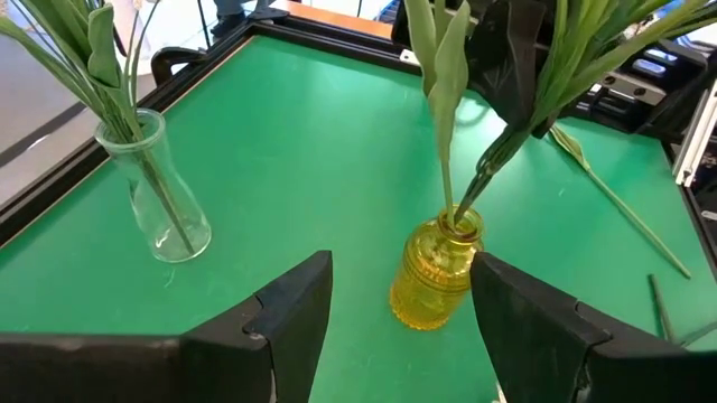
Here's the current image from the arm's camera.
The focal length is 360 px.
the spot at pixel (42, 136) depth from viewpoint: 168.5 cm
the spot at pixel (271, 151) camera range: 47.0 cm
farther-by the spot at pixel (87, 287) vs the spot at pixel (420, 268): 5.7 cm
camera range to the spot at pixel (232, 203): 40.8 cm
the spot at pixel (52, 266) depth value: 33.5 cm
